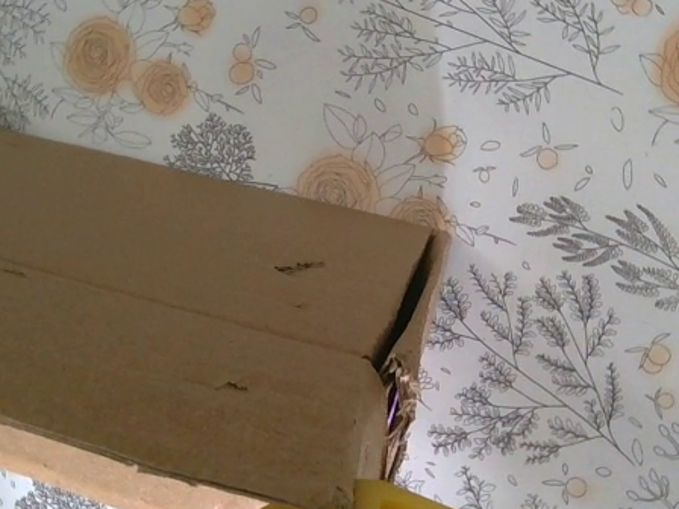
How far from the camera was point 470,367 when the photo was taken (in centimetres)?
27.0

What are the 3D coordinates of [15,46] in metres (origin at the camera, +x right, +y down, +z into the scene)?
(-0.174, -0.112, 0.323)

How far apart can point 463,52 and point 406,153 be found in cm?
5.3

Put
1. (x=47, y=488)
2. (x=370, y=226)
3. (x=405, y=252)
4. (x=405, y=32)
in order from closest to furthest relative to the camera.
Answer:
(x=405, y=252) → (x=370, y=226) → (x=405, y=32) → (x=47, y=488)

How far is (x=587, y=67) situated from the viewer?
26.5 cm

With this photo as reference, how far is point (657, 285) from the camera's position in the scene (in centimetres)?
25.6

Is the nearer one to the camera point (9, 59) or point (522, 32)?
point (522, 32)

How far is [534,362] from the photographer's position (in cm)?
26.5

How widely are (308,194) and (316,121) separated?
0.115ft

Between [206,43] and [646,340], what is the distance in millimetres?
251

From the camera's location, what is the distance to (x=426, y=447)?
27.3 cm

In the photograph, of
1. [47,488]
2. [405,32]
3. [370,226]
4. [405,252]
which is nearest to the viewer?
[405,252]

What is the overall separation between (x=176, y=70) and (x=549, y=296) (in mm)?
213

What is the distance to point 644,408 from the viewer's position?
25.5 cm

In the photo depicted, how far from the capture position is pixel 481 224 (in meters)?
0.27

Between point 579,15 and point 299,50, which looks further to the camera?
point 299,50

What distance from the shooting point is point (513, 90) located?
0.27m

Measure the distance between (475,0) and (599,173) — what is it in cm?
9.7

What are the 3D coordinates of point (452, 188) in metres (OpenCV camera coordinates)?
(0.052, -0.030, 0.275)

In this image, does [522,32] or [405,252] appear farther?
[522,32]

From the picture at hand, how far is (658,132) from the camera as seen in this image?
0.26 meters

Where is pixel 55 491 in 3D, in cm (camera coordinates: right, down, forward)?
(-15.3, 12.7, 31.0)

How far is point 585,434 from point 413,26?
0.20 meters
